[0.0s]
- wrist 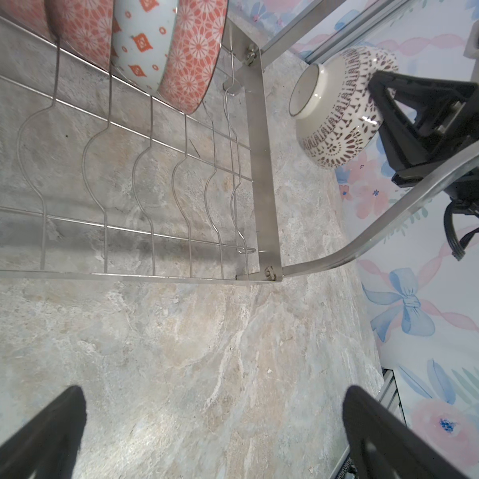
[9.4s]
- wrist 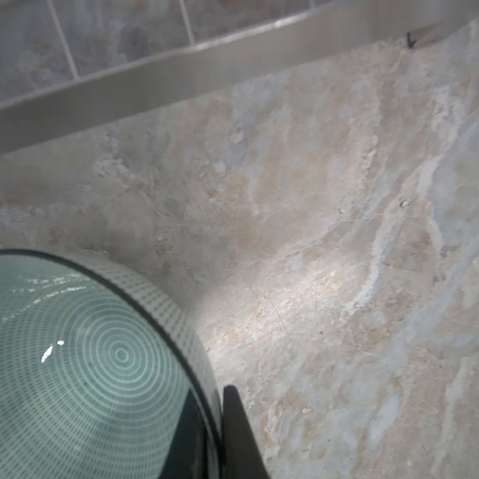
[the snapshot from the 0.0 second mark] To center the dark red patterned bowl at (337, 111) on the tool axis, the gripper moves 11.4 cm right and 7.9 cm up.
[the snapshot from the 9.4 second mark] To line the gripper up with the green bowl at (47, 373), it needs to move 8.1 cm left.
